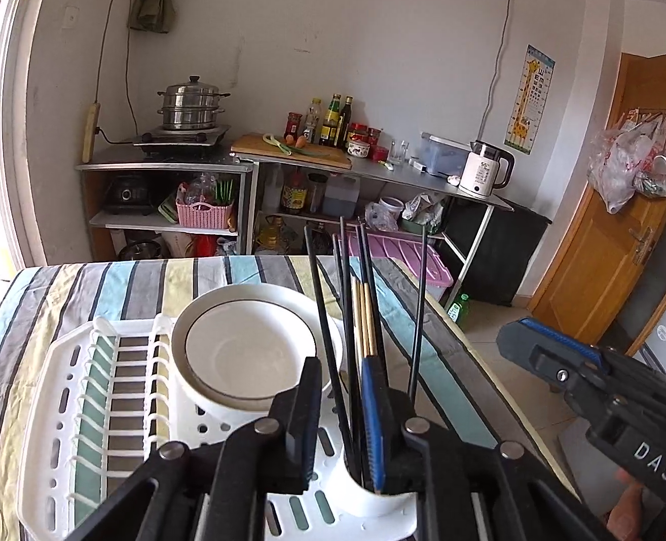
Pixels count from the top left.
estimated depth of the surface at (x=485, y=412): 12.7 in
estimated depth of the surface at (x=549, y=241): 65.3 in
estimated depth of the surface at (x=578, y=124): 51.3 in
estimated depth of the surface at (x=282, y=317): 11.9 in
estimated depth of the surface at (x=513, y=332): 5.1 in
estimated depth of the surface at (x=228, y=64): 45.9 in
